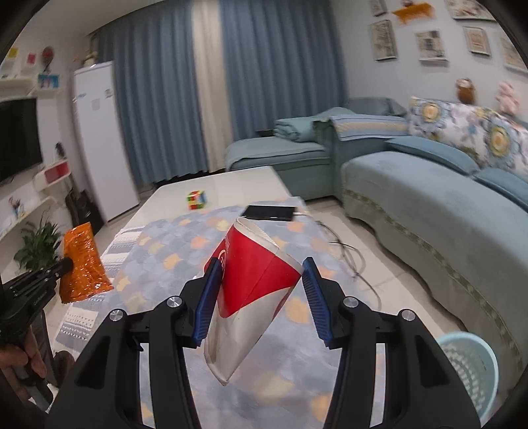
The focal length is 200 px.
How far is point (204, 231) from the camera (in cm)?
57.6
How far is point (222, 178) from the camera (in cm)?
107.8
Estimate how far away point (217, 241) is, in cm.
53.3
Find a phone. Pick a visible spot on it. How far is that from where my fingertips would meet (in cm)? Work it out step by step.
Where the fingertips would meet: pixel (265, 270), depth ≈ 12.9 cm
Phone: pixel (253, 212), depth ≈ 63.5 cm
Ahead = object depth - fingertip depth = 63.5 - 12.9 = 50.6 cm
Right of the fingertips ≈ -3.2 cm
Down from the fingertips ≈ -4.3 cm
Total distance = √(ahead² + right² + down²) = √(50.6² + (-3.2)² + (-4.3)²) = 50.9 cm
